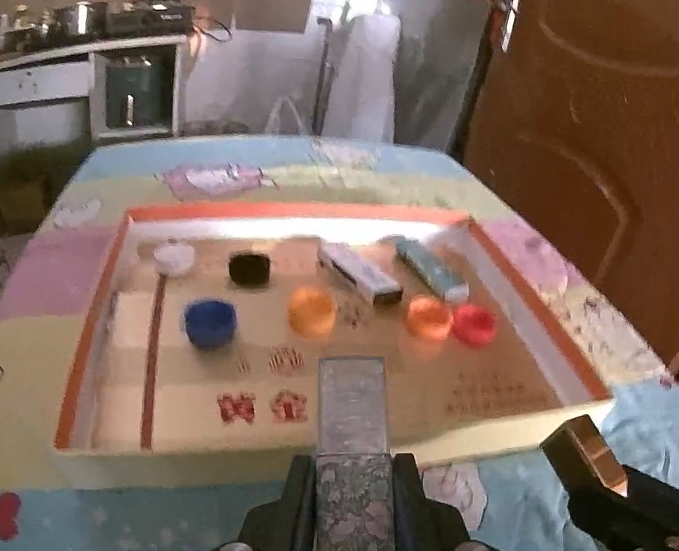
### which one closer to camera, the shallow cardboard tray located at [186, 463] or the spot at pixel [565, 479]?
The spot at pixel [565, 479], by the look of it.

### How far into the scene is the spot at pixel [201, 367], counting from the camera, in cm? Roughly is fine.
About 24 cm.

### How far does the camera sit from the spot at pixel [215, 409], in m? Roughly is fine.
Looks like 0.22 m.

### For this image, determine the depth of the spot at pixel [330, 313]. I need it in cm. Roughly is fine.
The camera is 27 cm from the spot at pixel [330, 313].

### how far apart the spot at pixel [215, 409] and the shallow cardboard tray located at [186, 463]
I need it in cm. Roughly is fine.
Around 5 cm, point to point.

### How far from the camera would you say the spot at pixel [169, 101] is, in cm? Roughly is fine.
I'd say 156 cm.

